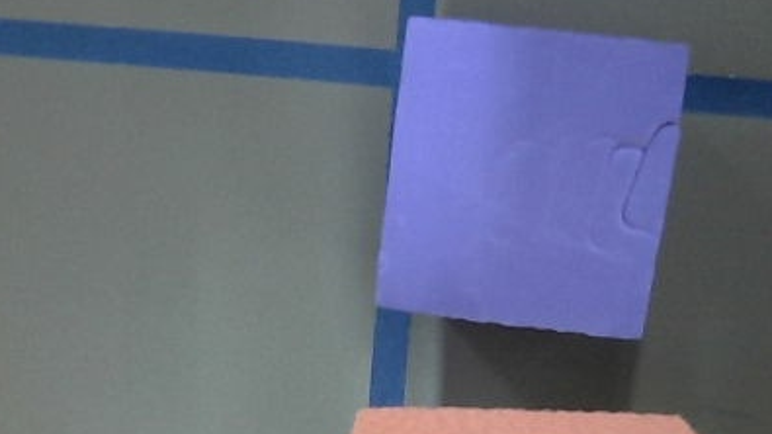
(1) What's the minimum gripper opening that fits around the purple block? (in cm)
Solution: 5.7 centimetres
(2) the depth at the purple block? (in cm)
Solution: 18.7 centimetres
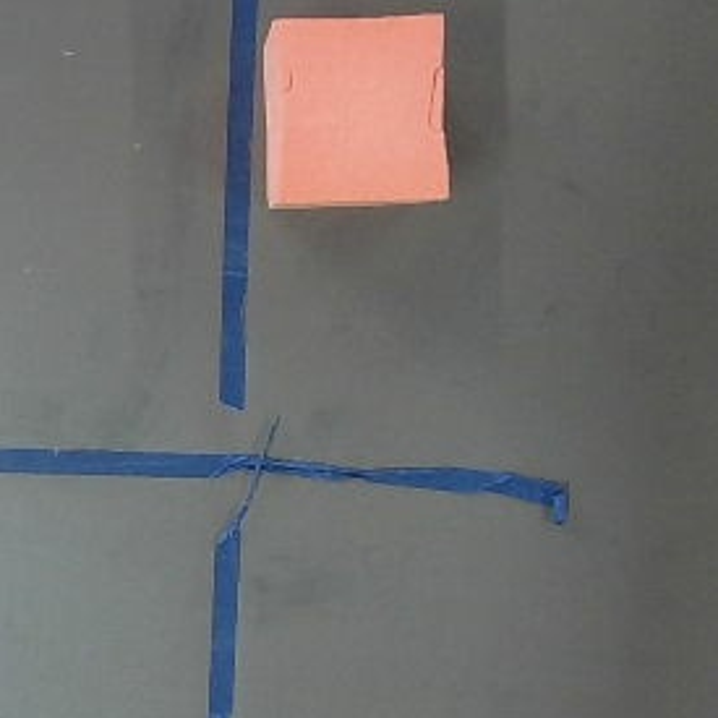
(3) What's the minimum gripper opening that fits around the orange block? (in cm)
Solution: 5.9 centimetres
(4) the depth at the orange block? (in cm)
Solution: 41.3 centimetres
